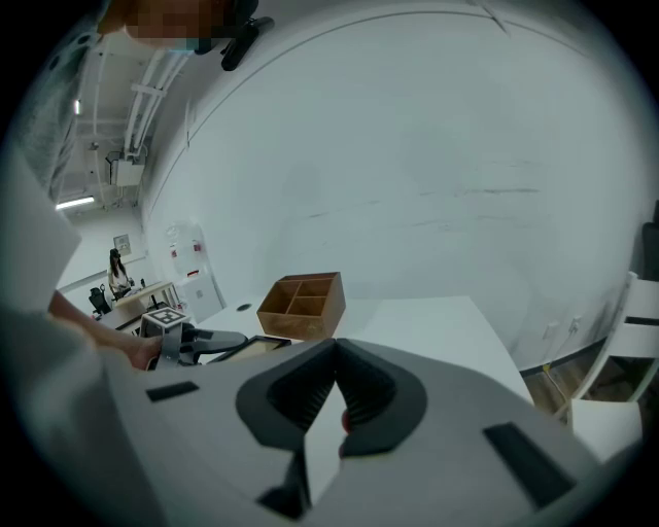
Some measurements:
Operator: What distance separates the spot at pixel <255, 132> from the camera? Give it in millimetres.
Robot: 659 millimetres
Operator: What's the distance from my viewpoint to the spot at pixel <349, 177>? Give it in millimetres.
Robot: 569 millimetres
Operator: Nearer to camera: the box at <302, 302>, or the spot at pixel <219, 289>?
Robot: the box at <302, 302>
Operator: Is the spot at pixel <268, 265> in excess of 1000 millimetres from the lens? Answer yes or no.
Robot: no
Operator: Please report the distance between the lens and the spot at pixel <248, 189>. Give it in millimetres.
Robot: 768 millimetres
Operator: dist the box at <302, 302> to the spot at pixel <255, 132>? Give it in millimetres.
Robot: 927 millimetres
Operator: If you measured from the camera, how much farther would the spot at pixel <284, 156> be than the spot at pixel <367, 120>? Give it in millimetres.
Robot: 162 millimetres
